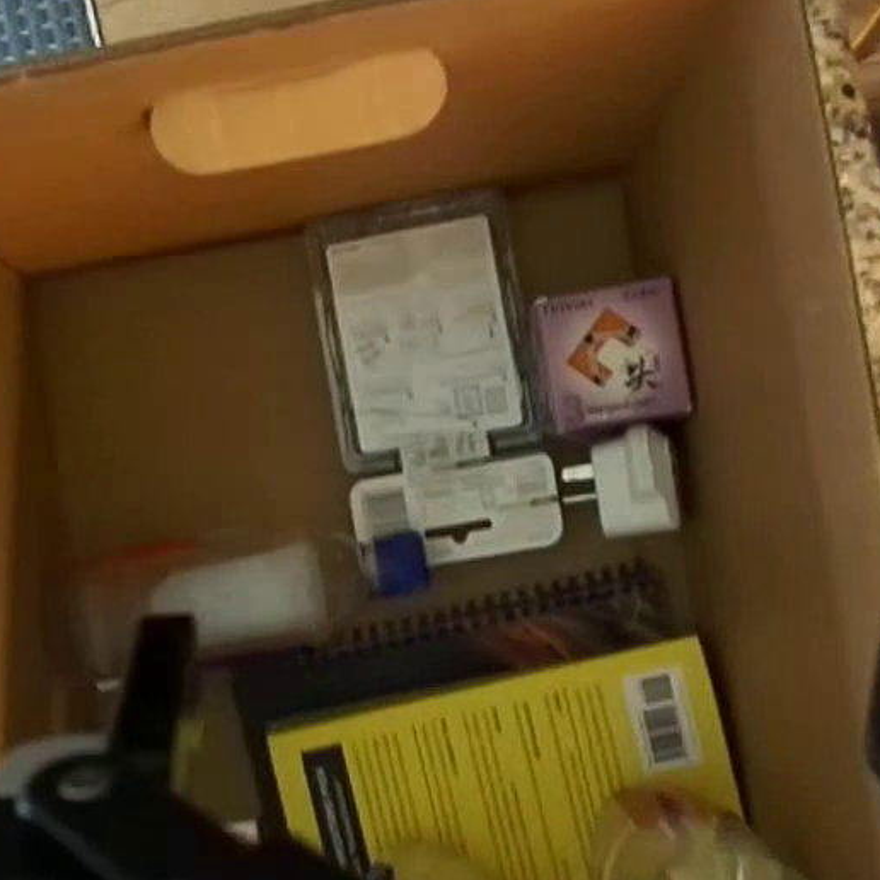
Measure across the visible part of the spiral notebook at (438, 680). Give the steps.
Real size ≈ 21.8 cm
Opposite edges: (244, 740), (665, 611)
Size in pixels = √((665 - 244)² + (740 - 611)²) = 440 px
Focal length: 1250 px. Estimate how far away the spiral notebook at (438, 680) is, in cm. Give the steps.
Depth = focal length × real size / size in pixels = 1250 × 21.8 / 440 = 61.9 cm
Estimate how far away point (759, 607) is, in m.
0.517
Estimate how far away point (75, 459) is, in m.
0.641
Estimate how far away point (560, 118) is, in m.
0.518
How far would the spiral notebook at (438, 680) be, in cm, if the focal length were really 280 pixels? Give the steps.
Depth = focal length × real size / size in pixels = 280 × 21.8 / 440 = 13.9 cm
